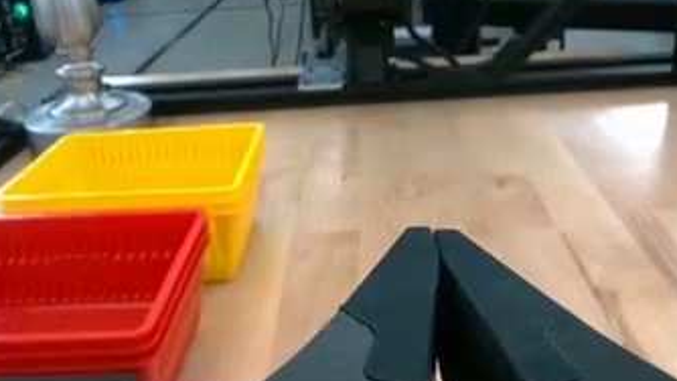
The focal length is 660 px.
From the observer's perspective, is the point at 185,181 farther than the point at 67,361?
Yes

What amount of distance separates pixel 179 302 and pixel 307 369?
26.2cm

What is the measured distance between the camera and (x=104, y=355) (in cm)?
27.2

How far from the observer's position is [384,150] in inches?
23.77

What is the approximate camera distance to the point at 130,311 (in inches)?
15.02

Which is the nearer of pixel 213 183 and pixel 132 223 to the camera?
pixel 132 223

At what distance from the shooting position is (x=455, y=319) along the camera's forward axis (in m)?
0.084

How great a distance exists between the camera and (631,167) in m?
0.531

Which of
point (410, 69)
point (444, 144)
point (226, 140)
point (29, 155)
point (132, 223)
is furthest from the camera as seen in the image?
point (410, 69)

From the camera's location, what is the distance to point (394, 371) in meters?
0.062

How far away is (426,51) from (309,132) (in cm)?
19.8

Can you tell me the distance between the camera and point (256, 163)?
0.453 m

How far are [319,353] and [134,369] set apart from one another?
231 millimetres

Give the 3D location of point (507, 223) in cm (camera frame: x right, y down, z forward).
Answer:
(12.1, 2.3, 46.5)

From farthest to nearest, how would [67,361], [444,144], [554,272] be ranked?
[444,144], [554,272], [67,361]

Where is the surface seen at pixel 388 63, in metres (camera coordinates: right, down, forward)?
(0.056, -0.143, 0.732)

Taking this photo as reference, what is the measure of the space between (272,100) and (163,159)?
25.5 cm

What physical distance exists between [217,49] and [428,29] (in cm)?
313.4

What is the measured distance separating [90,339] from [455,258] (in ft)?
0.718

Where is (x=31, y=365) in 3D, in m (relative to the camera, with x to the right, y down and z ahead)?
(-0.124, 0.071, 0.275)

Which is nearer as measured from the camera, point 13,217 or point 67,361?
point 67,361

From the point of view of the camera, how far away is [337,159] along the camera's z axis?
597 mm

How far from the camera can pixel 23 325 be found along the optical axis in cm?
38.0
